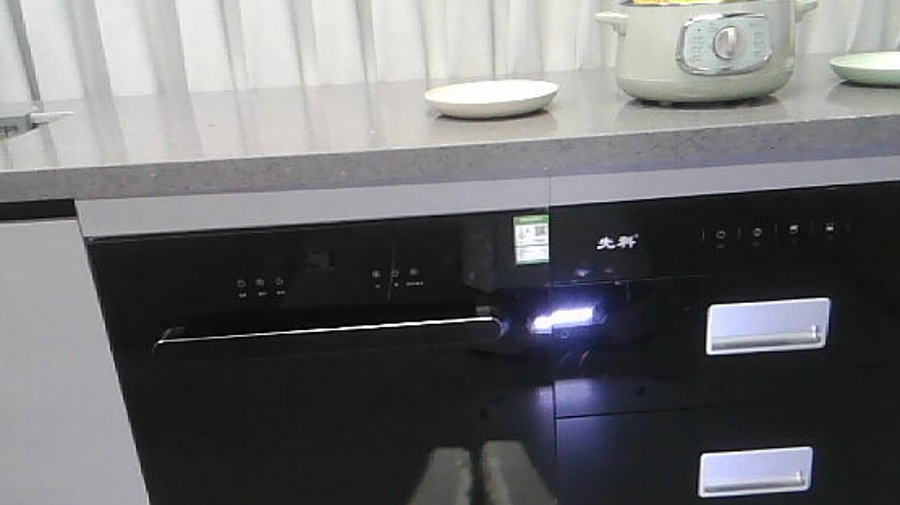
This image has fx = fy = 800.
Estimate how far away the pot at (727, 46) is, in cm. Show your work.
True size: about 22.9 cm
Opposite edges: (618, 54), (794, 42)
Size in the image = sqrt((794 - 618)^2 + (54 - 42)^2) = 176 px
Distance = focal length * true size / size in the image = 800 * 22.9 / 176 = 104.1 cm
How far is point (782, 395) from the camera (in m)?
1.140
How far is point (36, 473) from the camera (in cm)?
112.6
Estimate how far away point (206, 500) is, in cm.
115.6
